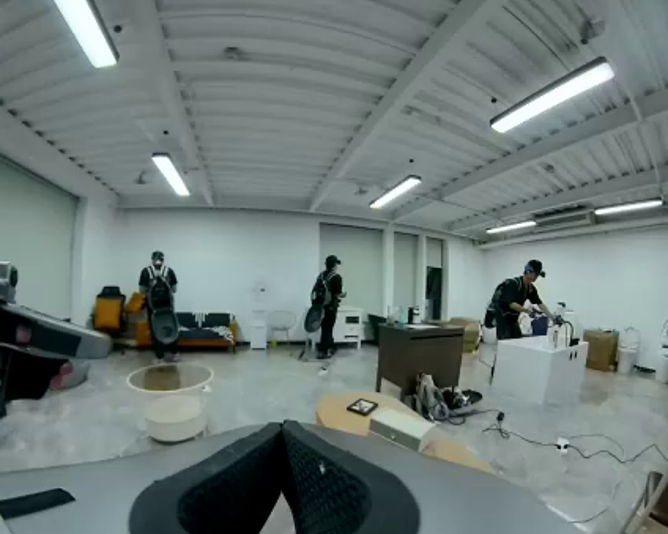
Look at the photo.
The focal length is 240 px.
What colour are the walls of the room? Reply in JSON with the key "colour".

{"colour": "white"}

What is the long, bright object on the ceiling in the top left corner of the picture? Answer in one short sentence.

It is a ceiling light that is switched on.

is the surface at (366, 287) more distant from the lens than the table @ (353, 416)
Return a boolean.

True

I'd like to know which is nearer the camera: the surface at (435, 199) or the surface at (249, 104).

The surface at (249, 104)

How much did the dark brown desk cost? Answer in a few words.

Can't tell from the photo.

